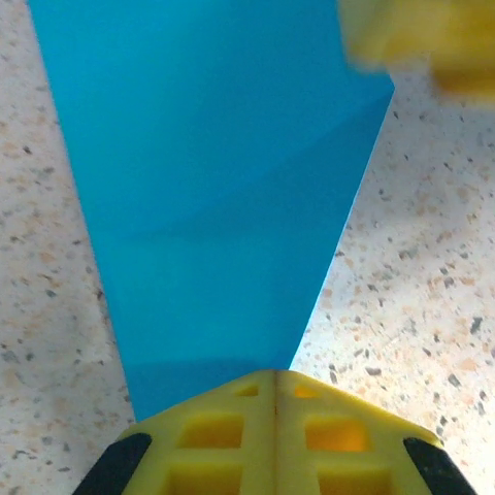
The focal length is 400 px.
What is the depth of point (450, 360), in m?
0.116
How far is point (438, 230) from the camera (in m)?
0.128
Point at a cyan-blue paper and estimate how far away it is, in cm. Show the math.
Pixel: (221, 123)
Edge pixels: (83, 210), (377, 134)
Size in the image = sqrt((377 - 83)^2 + (210 - 134)^2) = 304 px
Real size ≈ 10.2 cm
Depth = focal length * real size / size in the image = 400 * 10.2 / 304 = 13.4 cm
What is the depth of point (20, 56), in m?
0.151
